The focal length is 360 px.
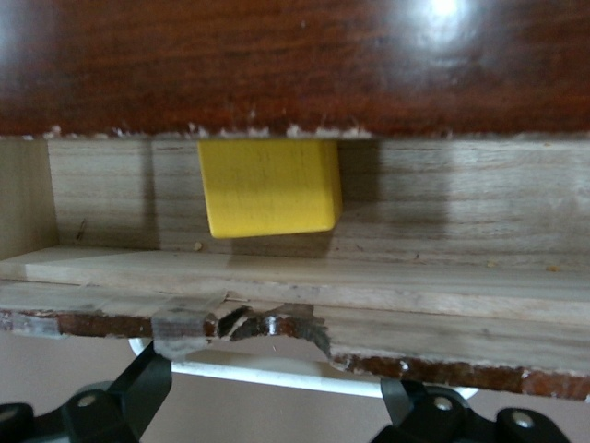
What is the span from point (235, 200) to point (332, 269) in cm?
4.9

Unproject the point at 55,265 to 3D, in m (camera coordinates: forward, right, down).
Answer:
(0.151, -0.103, 0.017)

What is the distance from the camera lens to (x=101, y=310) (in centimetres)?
12.1

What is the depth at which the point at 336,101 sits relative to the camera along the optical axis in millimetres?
86

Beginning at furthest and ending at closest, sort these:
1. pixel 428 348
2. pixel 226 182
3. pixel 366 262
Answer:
pixel 366 262
pixel 226 182
pixel 428 348

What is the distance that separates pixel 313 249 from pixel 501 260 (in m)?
0.086

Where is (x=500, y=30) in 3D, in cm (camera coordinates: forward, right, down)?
(7.7, 4.4, -4.2)

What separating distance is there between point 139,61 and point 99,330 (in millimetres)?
87

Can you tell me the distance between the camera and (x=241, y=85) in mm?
89

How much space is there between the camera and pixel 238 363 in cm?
17.8

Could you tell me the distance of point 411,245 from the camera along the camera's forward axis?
0.546 feet

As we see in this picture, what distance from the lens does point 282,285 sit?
5.06 inches

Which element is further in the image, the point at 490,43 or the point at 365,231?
the point at 365,231

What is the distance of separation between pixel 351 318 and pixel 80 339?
10.95 inches

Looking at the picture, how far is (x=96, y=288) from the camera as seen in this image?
13.9cm

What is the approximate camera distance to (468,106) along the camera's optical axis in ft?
0.263

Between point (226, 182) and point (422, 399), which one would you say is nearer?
point (422, 399)

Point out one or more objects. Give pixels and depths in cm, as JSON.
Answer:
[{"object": "yellow block", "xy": [269, 187], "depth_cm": 13.5}]
